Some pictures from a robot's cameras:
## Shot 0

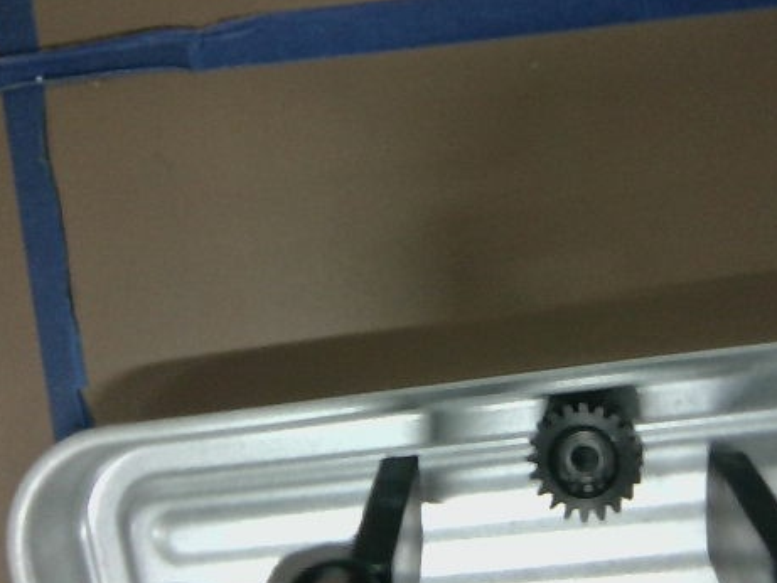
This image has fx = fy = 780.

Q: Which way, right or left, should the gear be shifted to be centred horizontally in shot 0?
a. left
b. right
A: a. left
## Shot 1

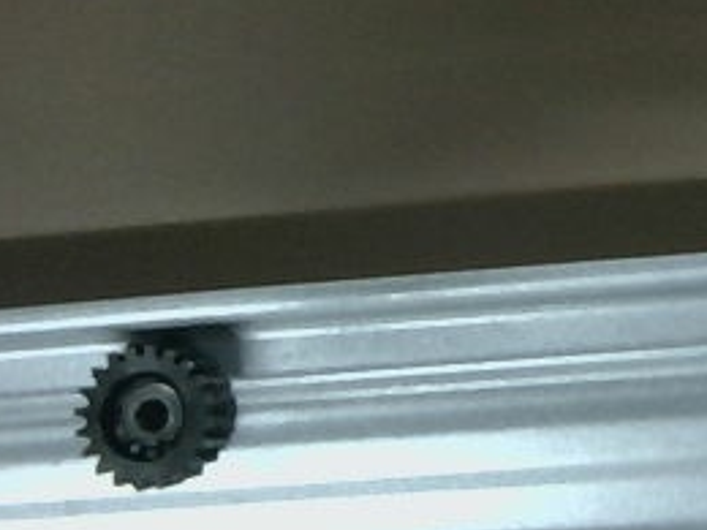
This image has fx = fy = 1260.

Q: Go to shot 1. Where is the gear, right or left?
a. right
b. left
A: b. left
